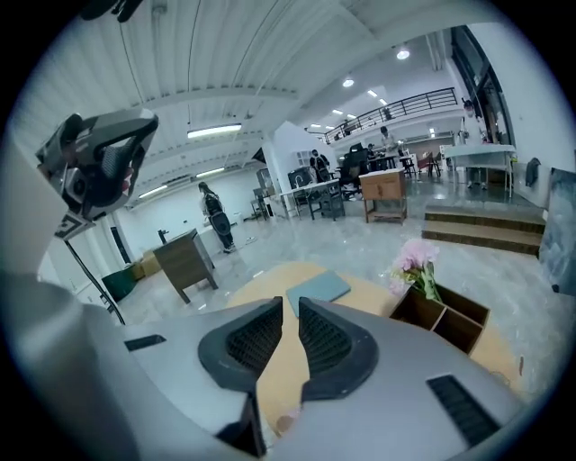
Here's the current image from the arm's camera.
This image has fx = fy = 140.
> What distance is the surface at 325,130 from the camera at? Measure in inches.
223.6 in
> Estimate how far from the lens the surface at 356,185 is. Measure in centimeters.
265.0 cm
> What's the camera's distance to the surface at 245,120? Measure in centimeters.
267.6 cm
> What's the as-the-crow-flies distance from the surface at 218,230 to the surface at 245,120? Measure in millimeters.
2734 mm
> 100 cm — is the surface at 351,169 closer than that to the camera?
No
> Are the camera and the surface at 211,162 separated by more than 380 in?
No
